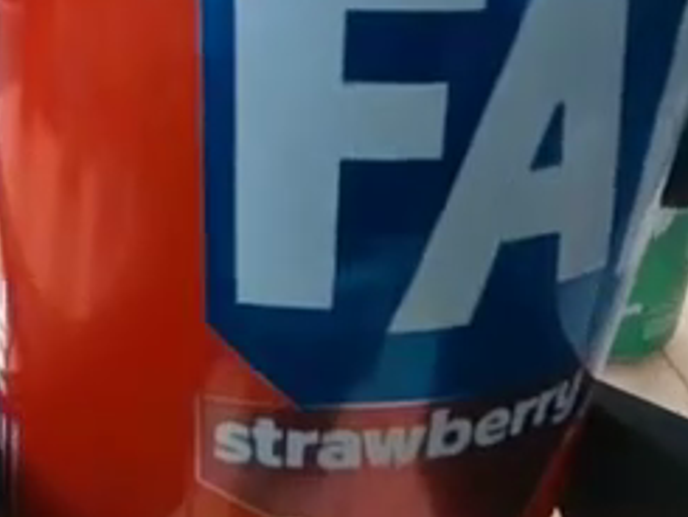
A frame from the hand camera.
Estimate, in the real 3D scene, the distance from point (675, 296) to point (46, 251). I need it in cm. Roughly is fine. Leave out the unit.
34

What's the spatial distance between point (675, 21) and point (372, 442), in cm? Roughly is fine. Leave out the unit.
4

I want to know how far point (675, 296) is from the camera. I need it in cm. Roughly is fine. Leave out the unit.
38

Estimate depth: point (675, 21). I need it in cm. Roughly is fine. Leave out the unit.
7

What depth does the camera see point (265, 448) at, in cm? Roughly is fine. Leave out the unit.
8

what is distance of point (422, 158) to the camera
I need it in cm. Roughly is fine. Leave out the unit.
7

